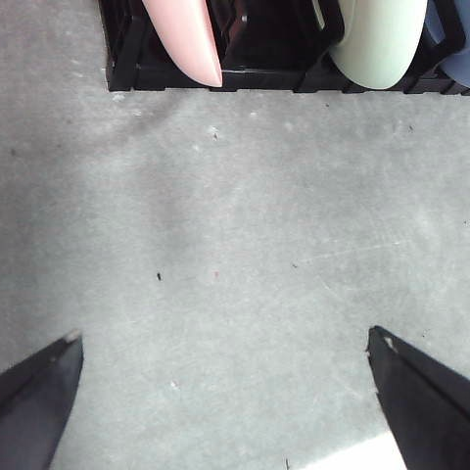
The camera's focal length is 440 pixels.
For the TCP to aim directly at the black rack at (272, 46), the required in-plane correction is 0.04 meters right and 0.09 meters up.
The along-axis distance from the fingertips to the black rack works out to 0.32 meters.
